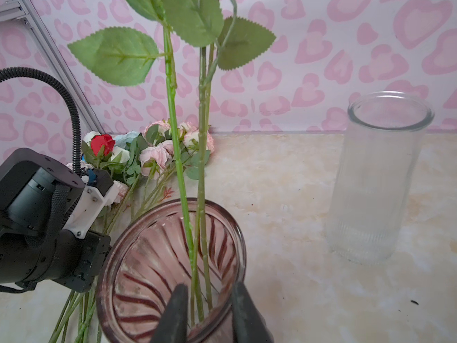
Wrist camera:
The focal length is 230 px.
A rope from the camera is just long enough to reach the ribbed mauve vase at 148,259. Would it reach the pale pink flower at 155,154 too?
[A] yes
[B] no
B
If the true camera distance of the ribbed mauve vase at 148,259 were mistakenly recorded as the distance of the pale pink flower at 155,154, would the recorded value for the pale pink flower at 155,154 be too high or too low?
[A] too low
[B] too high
A
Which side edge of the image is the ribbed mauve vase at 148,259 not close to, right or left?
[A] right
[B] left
A
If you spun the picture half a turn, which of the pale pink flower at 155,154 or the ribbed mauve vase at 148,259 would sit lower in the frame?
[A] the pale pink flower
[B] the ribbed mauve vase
A
